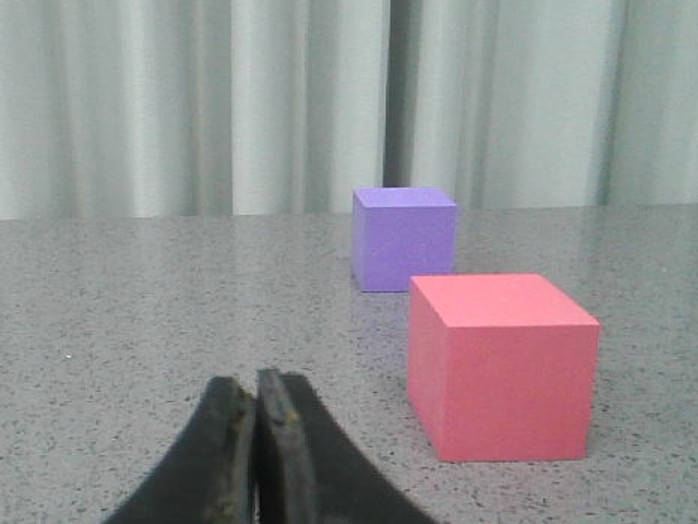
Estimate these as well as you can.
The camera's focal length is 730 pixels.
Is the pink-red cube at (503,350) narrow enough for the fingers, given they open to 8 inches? yes
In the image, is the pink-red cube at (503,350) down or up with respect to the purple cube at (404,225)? down
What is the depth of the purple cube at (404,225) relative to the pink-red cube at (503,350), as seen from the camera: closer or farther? farther
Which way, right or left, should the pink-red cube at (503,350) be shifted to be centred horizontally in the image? left
